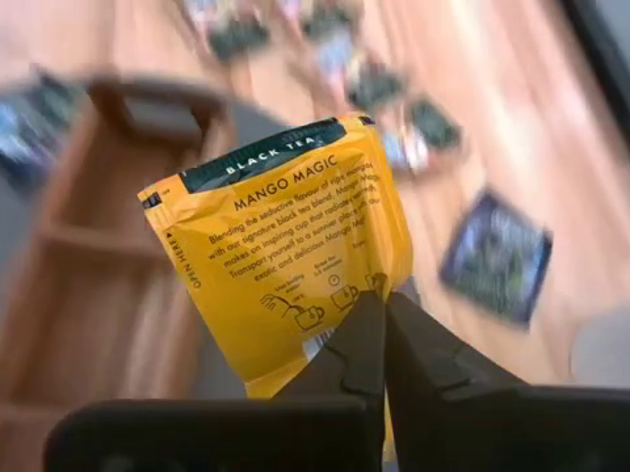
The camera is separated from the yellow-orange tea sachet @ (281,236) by 10.2 cm.
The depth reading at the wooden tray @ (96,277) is 23.0 cm.
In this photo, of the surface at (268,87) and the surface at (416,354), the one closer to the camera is the surface at (416,354).
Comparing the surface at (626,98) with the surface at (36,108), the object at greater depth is the surface at (626,98).
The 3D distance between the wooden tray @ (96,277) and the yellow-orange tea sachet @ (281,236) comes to 16.8 cm.
